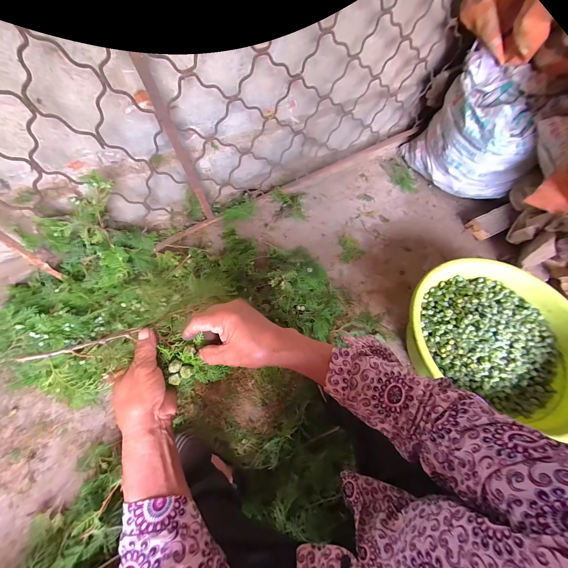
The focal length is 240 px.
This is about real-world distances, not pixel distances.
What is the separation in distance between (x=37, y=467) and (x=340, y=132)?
1510 mm

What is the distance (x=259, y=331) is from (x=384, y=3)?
3.301 ft

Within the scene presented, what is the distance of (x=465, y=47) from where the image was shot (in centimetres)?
87.4

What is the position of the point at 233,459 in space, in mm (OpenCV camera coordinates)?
(-128, 445, 620)

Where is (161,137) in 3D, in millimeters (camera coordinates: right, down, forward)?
(-382, -459, 763)

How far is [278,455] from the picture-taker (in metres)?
0.590

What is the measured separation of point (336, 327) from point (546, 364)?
0.554 m

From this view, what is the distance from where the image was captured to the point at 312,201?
103.0 centimetres

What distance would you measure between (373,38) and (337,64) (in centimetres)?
12.9

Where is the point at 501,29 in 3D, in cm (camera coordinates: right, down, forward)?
(68.9, -80.8, 77.2)

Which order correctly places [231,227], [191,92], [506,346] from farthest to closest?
1. [231,227]
2. [191,92]
3. [506,346]

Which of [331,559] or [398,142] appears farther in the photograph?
[398,142]

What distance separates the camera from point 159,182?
834mm

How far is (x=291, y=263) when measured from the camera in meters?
0.848

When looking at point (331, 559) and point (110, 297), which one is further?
point (110, 297)

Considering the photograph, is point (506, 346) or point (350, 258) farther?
point (350, 258)

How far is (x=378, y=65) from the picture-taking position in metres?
0.892

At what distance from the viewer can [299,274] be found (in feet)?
2.720

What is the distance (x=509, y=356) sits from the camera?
0.631m

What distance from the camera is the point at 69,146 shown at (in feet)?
2.211

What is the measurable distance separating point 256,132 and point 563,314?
107.0 cm

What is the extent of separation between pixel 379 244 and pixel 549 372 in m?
0.586

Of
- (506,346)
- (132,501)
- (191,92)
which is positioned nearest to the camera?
(132,501)
